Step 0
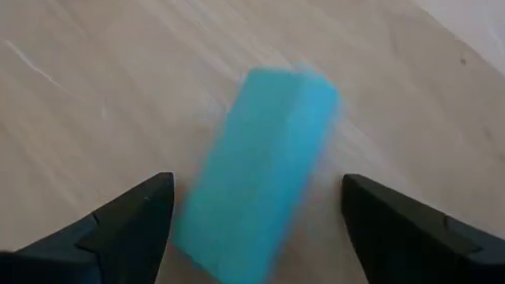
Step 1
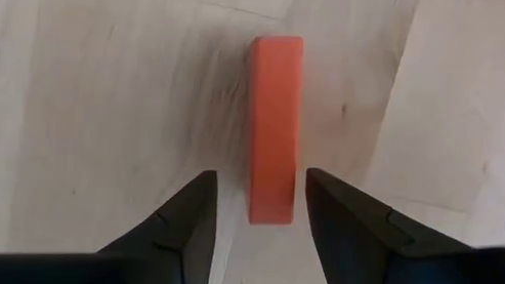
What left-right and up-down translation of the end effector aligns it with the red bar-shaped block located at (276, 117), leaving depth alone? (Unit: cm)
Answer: Shift it 0.5 centimetres right and 2.2 centimetres up.
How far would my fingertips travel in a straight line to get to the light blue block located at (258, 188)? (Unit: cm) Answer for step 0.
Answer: 1.5 centimetres in a straight line.
